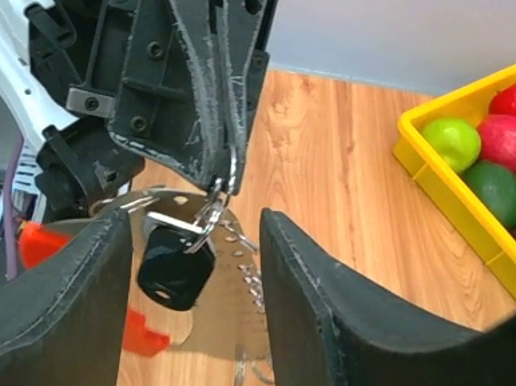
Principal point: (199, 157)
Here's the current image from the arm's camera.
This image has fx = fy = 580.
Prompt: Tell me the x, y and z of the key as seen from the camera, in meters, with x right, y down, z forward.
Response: (-0.007, 0.034, 0.166)

